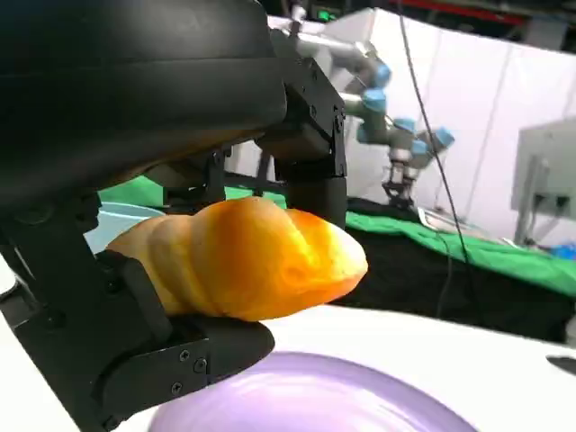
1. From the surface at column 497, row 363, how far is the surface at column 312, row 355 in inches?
approx. 9.8 inches
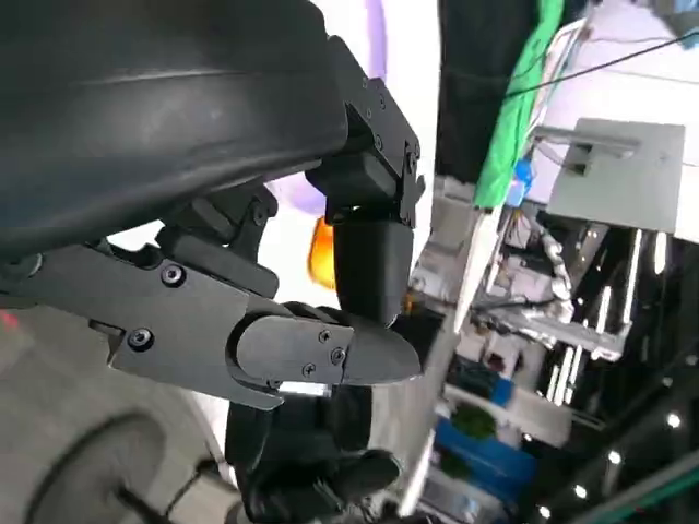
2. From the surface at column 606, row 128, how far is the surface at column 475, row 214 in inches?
approx. 27.0 inches
